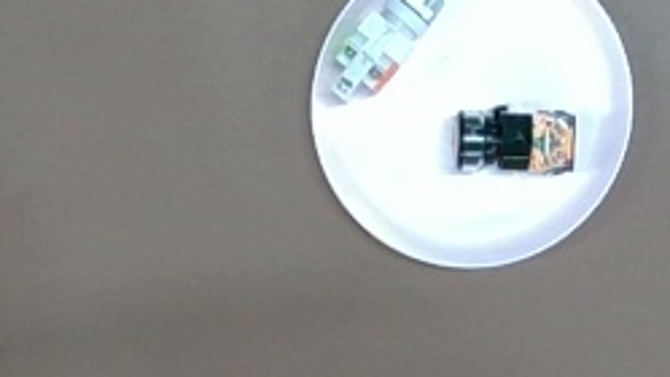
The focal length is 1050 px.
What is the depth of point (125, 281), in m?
0.645
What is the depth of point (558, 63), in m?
0.601
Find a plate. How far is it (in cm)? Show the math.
Location: (520, 39)
Endpoints: (313, 105), (630, 105)
Size in pixels = 630 - 313 = 317 px
Physical size ≈ 18.2 cm
Depth = focal length · physical size / size in pixels = 1050 · 18.2 / 317 = 60.3 cm
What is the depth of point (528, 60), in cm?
60.3
